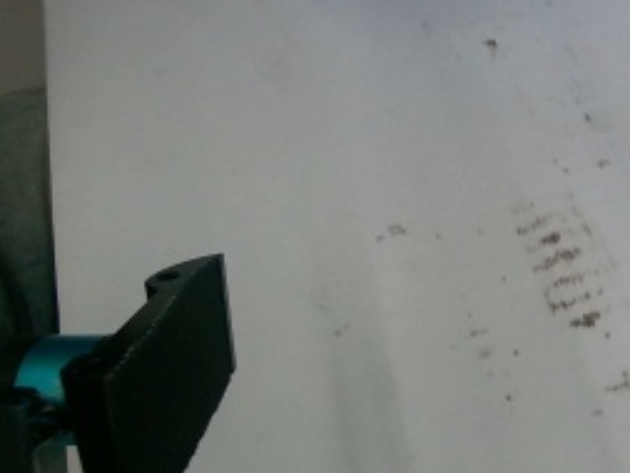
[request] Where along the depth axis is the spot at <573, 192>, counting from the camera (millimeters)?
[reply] 280 mm.
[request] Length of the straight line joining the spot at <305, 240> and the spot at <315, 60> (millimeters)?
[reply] 118 mm.
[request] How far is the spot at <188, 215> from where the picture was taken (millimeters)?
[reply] 285 mm.
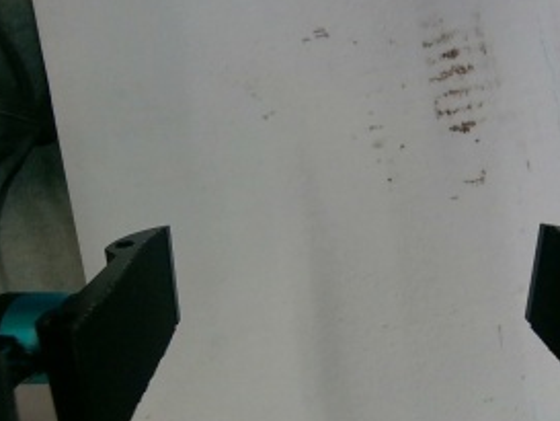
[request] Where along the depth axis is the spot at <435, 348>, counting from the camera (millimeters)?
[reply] 265 mm.
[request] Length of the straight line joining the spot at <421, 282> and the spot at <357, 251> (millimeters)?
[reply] 43 mm.
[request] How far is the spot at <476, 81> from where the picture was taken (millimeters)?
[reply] 269 mm.
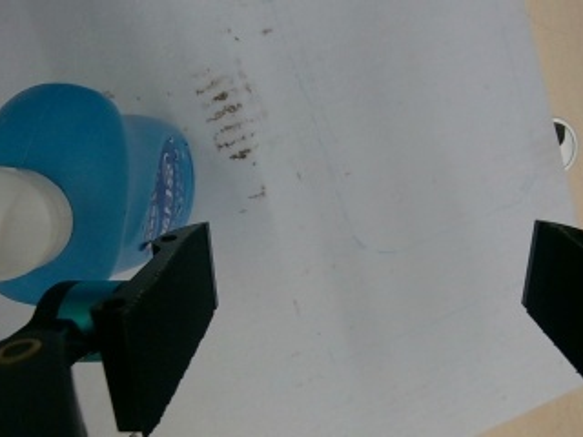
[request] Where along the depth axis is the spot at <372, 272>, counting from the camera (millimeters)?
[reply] 328 mm.
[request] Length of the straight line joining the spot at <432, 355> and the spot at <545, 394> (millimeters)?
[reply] 125 mm.
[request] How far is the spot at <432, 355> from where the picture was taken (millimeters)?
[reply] 340 mm.
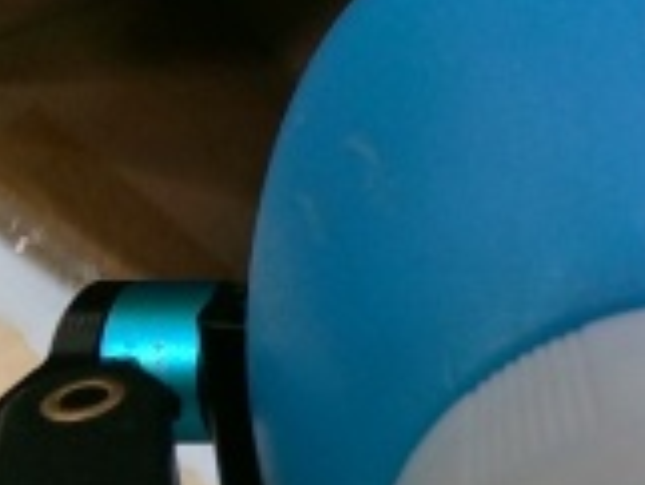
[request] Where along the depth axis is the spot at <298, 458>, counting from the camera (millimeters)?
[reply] 89 mm.
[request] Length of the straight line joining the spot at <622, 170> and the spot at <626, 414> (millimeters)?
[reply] 24 mm.
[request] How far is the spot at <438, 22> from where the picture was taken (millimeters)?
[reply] 84 mm.
